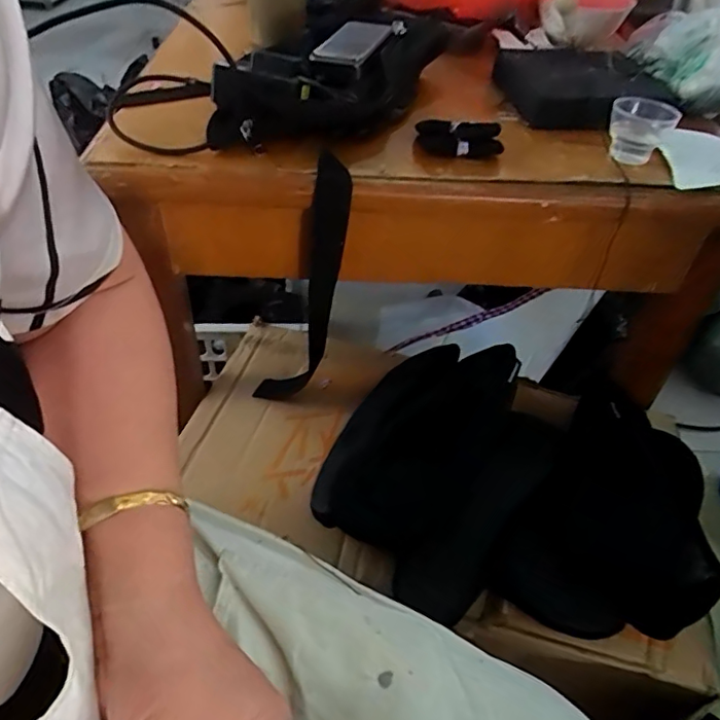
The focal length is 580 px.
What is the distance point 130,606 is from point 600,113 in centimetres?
55.4

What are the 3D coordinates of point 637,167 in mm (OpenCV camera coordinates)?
(247, -172, 513)

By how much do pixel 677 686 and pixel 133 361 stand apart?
1.711 ft

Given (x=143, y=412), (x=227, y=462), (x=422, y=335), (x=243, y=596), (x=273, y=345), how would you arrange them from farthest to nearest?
1. (x=422, y=335)
2. (x=273, y=345)
3. (x=227, y=462)
4. (x=243, y=596)
5. (x=143, y=412)

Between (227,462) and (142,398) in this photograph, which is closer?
(142,398)

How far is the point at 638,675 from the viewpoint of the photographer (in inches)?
19.93

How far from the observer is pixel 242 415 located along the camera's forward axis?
2.136 feet

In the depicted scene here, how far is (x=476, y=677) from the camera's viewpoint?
0.33m

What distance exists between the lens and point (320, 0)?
0.77m

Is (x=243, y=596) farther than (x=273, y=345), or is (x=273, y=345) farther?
(x=273, y=345)

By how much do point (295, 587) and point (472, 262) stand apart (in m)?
0.33

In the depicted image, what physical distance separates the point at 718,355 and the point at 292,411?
904mm

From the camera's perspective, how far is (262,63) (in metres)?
0.49

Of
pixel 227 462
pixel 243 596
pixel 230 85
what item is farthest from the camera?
pixel 227 462

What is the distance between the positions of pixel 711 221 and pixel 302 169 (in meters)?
0.37

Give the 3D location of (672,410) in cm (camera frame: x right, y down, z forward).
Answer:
(58.9, 9.6, 108.7)

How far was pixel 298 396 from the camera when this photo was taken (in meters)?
0.67

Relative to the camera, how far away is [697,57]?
604 millimetres

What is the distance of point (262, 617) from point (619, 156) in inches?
19.06

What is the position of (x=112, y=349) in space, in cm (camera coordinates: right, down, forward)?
(-13.1, -0.6, 30.5)

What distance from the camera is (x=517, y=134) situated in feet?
1.75

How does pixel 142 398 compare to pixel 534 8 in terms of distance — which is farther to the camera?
pixel 534 8

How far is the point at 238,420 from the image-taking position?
64.6cm
